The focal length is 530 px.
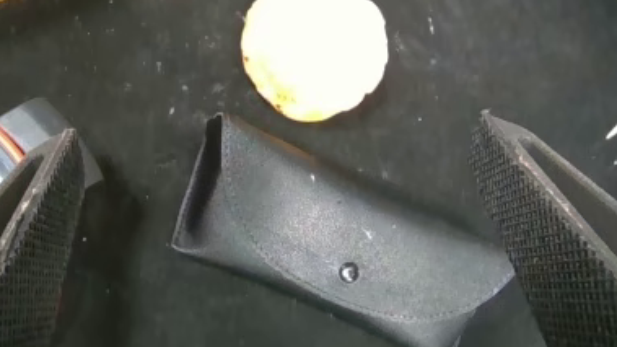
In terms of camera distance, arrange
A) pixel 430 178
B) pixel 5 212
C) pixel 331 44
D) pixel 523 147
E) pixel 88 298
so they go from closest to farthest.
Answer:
pixel 5 212 < pixel 523 147 < pixel 88 298 < pixel 331 44 < pixel 430 178

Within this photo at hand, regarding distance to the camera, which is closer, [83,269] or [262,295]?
[83,269]

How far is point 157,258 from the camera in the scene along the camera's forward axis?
25.6 centimetres

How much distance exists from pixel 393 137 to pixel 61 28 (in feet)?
0.647

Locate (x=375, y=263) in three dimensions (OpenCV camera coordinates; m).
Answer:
(0.031, 0.043, 0.259)

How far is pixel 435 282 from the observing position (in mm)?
269

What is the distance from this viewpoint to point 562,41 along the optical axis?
0.385 m

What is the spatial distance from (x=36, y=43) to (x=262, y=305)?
181 millimetres

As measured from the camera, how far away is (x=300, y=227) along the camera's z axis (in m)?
0.250

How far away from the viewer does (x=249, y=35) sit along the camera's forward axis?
0.275 m

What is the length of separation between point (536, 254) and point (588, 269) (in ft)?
0.046

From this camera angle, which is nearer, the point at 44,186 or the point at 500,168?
the point at 44,186

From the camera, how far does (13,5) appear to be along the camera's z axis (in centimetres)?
25.8

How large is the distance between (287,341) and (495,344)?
0.396ft

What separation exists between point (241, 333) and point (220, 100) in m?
0.124

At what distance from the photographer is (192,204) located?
266 mm

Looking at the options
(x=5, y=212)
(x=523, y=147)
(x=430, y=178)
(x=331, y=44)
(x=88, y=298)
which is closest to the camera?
(x=5, y=212)

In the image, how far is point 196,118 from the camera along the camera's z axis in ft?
0.918

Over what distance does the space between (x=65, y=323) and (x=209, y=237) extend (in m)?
0.078

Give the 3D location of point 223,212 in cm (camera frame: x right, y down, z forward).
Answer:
(-4.1, 1.9, 25.1)

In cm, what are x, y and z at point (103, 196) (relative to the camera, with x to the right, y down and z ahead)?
(-10.3, 1.2, 25.3)

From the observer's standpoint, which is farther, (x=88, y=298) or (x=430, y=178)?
(x=430, y=178)

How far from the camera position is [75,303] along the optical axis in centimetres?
23.8
